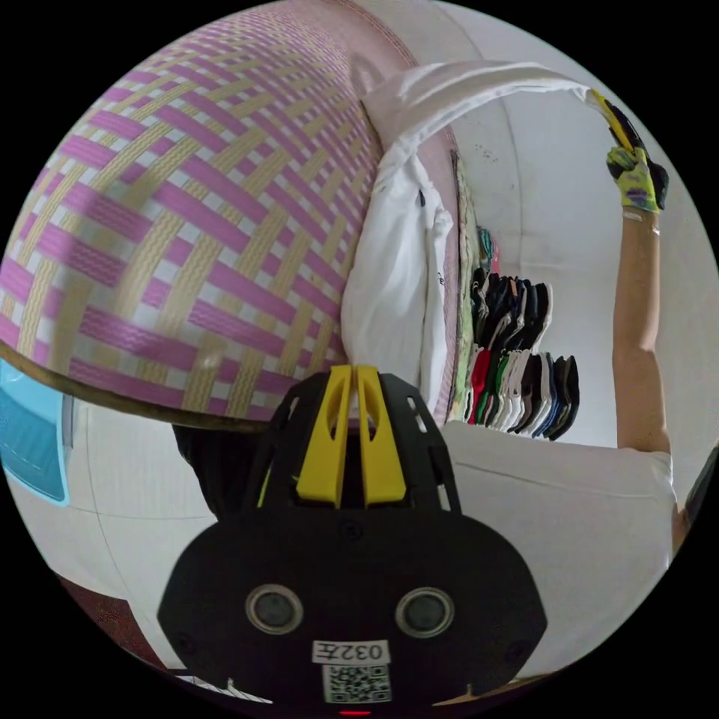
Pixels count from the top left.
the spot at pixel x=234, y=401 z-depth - 15cm
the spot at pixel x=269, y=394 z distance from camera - 18cm
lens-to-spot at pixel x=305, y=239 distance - 19cm
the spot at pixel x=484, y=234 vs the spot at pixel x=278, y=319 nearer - The spot at pixel x=278, y=319
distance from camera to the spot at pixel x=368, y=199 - 27cm
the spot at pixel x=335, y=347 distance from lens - 25cm
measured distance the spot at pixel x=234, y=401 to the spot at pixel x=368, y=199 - 34cm
